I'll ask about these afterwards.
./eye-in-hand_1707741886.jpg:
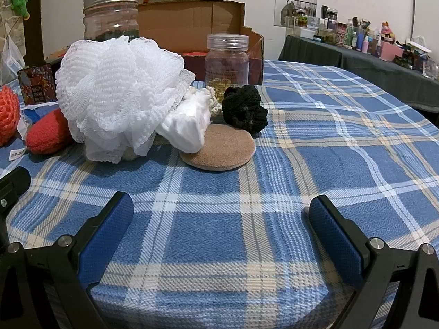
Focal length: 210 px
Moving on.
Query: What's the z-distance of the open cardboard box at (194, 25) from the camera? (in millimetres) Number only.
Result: 482
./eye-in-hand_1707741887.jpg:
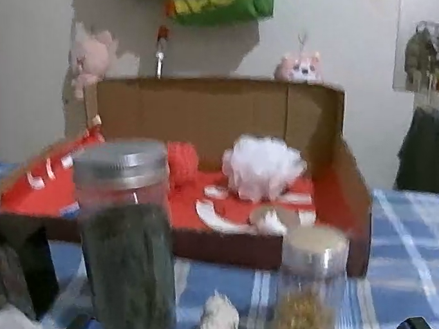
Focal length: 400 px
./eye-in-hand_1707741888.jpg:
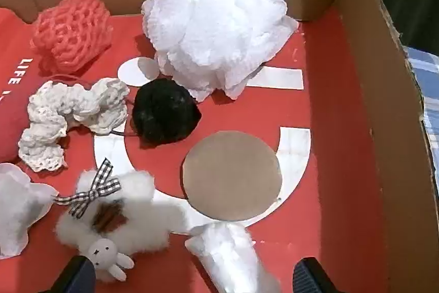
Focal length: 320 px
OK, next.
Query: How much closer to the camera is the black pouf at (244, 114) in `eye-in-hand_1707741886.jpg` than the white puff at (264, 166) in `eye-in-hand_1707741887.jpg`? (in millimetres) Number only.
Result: 307
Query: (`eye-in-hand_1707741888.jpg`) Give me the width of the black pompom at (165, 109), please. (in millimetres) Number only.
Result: 39
